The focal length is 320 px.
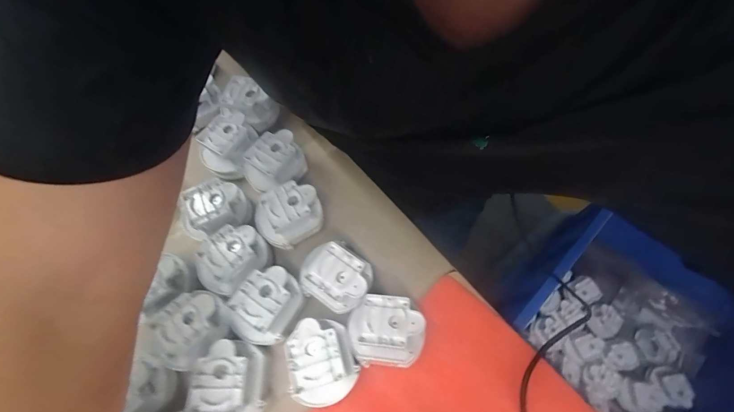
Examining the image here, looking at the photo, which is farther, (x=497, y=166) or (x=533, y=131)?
(x=497, y=166)

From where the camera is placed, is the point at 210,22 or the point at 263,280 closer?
the point at 210,22

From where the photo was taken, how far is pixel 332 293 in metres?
0.297

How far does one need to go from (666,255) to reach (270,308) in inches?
39.99

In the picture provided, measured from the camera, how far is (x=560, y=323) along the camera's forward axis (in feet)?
2.269

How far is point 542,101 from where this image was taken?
0.639ft

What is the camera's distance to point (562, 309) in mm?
703

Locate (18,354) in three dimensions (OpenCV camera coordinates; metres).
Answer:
(-0.155, 0.066, 0.145)

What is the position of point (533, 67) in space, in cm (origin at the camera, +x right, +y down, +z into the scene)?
(9.5, -8.0, 18.5)

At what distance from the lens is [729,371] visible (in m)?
0.637

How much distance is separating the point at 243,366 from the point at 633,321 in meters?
0.853

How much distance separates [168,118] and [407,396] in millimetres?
286

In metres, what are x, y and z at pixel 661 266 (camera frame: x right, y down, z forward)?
(0.756, 0.157, 0.826)

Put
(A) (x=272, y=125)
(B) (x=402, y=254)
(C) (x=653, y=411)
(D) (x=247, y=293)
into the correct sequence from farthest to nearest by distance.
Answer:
1. (C) (x=653, y=411)
2. (A) (x=272, y=125)
3. (B) (x=402, y=254)
4. (D) (x=247, y=293)

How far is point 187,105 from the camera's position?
0.637 feet

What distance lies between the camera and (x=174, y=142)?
7.27 inches

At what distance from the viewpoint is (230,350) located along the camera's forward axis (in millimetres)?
280

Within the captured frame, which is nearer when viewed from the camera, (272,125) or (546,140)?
(546,140)

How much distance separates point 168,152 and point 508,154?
0.216m

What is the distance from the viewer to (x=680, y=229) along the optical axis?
19.4 cm

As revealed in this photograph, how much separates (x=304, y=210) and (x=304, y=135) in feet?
0.443

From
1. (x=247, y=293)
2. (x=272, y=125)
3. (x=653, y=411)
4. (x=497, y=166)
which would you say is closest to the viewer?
(x=497, y=166)

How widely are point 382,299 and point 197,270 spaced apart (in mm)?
191
